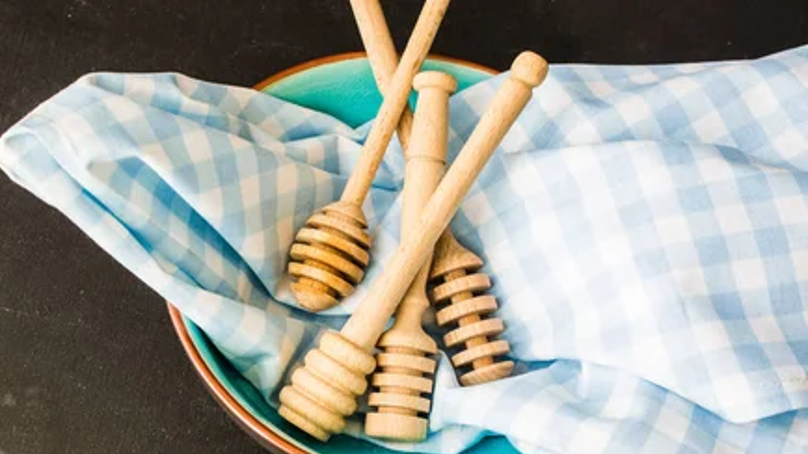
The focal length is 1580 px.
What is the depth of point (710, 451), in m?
0.541
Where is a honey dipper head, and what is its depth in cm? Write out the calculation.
Pixel: (328, 255)
Edges: (308, 309), (350, 203)
Apparent size = √((350 − 308)² + (309 − 203)²) = 114 px
Actual size ≈ 4.2 cm
Depth = focal length × actual size / apparent size = 1580 × 4.2 / 114 = 58.2 cm
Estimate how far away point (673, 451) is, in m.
0.537
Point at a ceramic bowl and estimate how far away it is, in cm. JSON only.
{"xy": [350, 453], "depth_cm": 57.2}
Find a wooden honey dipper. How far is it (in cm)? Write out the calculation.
Pixel: (365, 324)
Edges: (302, 428), (537, 56)
Apparent size = √((537 − 302)² + (428 − 56)²) = 440 px
Actual size ≈ 15.5 cm
Depth = focal length × actual size / apparent size = 1580 × 15.5 / 440 = 55.7 cm
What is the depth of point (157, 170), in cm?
56.2
